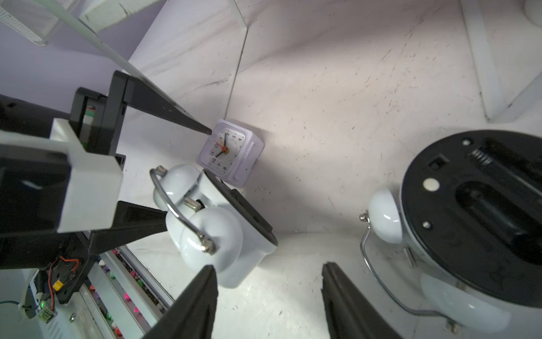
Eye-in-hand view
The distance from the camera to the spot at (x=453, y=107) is 16.7 cm.
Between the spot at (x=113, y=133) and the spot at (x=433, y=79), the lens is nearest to the spot at (x=113, y=133).
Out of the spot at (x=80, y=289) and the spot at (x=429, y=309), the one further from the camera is the spot at (x=80, y=289).
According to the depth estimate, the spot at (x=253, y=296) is 18.0 cm from the camera.
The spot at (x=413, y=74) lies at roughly 19.1 cm from the camera.
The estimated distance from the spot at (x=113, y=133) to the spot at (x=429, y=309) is 26.0 cm.
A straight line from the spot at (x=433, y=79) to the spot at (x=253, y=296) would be 25.8 cm long.
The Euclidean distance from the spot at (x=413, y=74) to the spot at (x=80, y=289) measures 50.2 cm.
